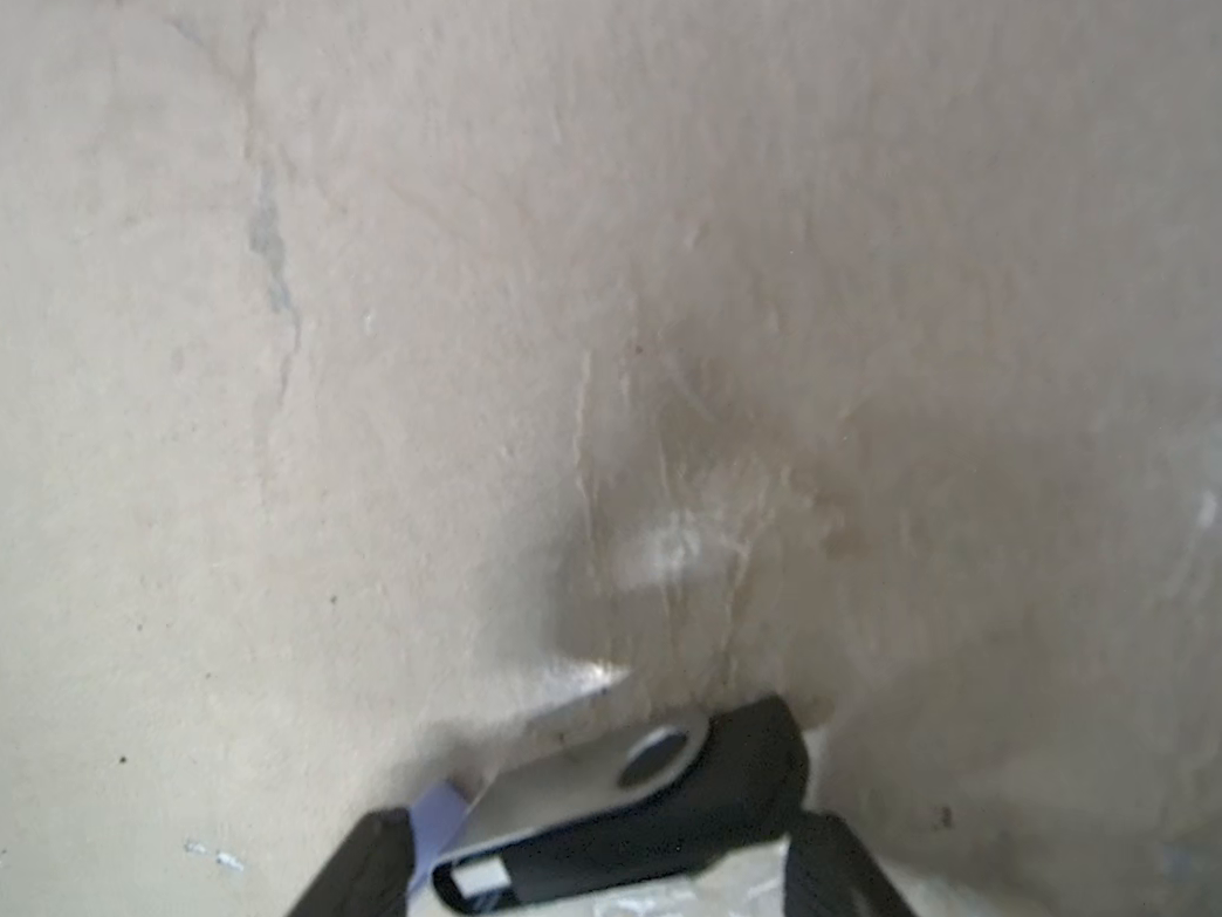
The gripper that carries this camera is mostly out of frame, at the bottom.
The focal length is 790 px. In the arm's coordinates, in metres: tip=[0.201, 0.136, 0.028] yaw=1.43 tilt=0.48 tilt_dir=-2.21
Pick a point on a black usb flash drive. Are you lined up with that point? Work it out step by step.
Black usb flash drive: pixel (620, 816)
Spot straight below the gripper: (606, 863)
Offset right in the image ~ 0.001 m
Offset up in the image ~ 0.005 m
Image right, in the arm's axes = (cos(yaw), sin(yaw)) = (cos(1.43), sin(1.43)) = (0.140, 0.990)
Image up, in the arm's axes = (-sin(yaw), cos(yaw)) = (-0.990, 0.140)
Move = offset right * image right + offset up * image up = 0.001 * (0.140, 0.990) + 0.005 * (-0.990, 0.140) = (-0.005, 0.002) m
Target = tip + move = (0.201, 0.136) + (-0.005, 0.002) = (0.196, 0.138) m
Distance to move = sqrt((-0.005)**2 + 0.002**2) = 0.005 m
Lined up (within 0.02 m)? 0.005 < 0.02, so yes
